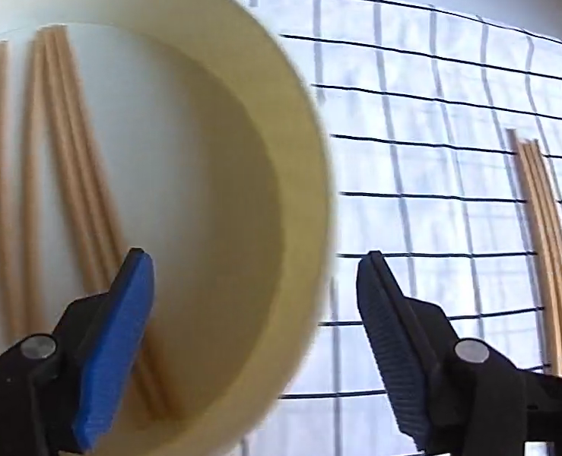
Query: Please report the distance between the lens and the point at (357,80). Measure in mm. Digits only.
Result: 311
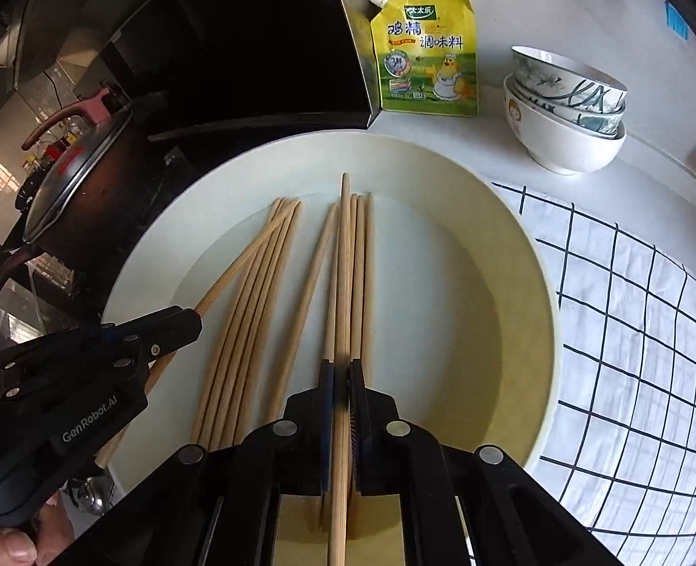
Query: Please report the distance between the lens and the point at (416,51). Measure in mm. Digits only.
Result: 271
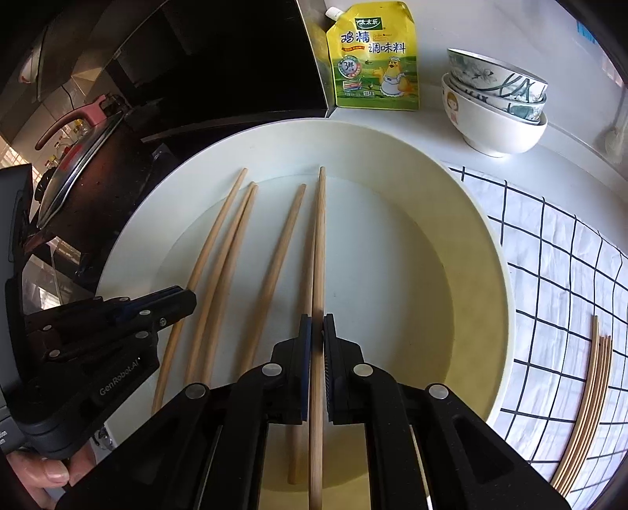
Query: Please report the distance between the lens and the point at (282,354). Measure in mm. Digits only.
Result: 91
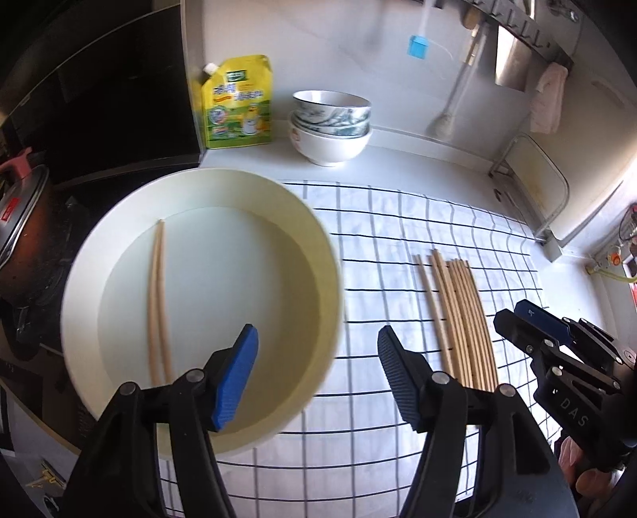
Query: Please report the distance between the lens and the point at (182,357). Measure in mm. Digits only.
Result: 195
